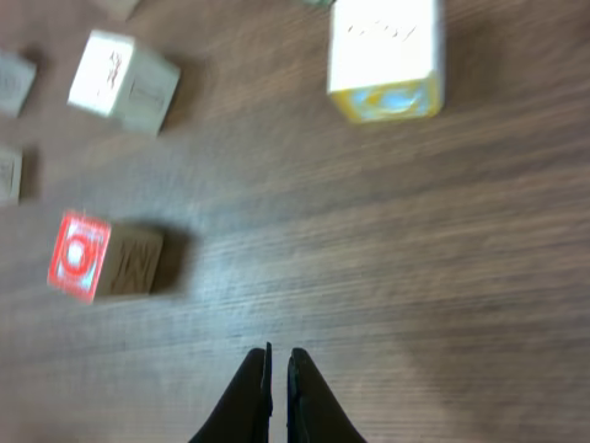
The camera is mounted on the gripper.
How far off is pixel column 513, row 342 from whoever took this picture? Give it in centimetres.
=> 12.1 cm
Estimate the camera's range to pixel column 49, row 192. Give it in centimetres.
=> 21.4 cm
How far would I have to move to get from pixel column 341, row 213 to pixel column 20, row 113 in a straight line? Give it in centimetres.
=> 21.4 cm
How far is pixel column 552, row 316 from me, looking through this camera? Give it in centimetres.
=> 11.8 cm
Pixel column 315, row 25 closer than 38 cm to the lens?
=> yes
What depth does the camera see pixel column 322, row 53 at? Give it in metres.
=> 0.158 m
